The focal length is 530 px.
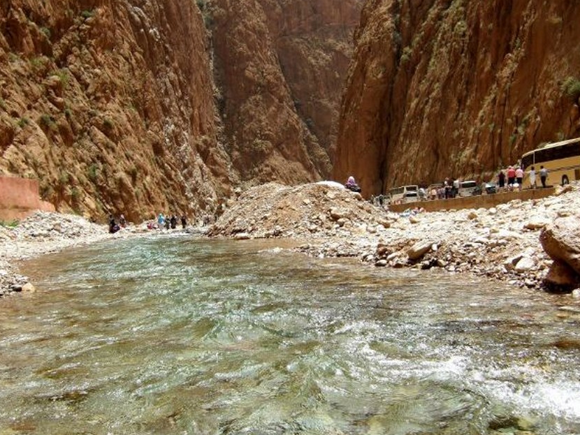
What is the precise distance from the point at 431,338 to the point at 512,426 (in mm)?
2078

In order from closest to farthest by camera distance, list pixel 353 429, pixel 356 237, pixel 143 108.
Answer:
pixel 353 429, pixel 356 237, pixel 143 108

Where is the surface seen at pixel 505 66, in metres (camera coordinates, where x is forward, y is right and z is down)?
(32.06, 12.96, -9.09)

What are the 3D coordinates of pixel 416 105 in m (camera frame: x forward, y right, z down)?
(42.50, 10.09, -8.96)

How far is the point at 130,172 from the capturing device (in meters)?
39.4

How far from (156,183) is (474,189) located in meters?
25.4

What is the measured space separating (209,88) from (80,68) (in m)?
33.7

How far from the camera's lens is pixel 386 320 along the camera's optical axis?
673cm

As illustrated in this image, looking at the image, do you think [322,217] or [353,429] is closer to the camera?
[353,429]

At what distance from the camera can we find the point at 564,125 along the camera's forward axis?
87.5ft

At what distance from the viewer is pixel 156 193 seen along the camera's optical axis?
141 feet

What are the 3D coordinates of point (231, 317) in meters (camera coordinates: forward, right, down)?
(7.24, -0.80, 1.37)

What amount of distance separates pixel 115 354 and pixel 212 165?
6204 cm

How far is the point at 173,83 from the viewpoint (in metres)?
55.3

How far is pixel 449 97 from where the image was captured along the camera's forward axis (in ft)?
125

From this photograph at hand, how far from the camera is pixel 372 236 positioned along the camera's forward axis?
16.4m

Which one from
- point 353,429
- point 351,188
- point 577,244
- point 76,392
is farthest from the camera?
point 351,188

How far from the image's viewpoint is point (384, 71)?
48490mm

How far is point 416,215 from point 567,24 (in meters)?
13.4

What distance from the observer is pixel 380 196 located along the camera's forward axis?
133 feet

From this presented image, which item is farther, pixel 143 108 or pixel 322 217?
pixel 143 108

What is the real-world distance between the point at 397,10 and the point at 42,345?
163 feet

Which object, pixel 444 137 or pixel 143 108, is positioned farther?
pixel 143 108
